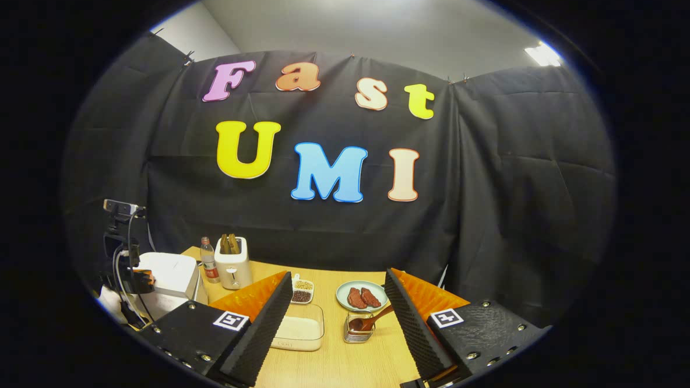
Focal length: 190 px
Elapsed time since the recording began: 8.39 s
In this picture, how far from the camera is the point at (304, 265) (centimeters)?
86.0 centimeters.
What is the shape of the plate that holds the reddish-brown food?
The plate is round.
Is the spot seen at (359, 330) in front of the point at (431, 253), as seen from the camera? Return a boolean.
True
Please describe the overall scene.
A wooden table bearing dishes, food, a bottle and a white appliance stands before a black curtain decorated with colourful letters. Two gripper fingers with orange and black parts extend into view from the lower edge. The wide-angle image is surrounded by a dark border.
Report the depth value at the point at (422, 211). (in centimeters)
93.6 centimeters.
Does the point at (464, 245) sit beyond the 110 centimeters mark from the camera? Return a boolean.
False
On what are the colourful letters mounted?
On the black curtain
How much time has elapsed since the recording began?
8.39 seconds
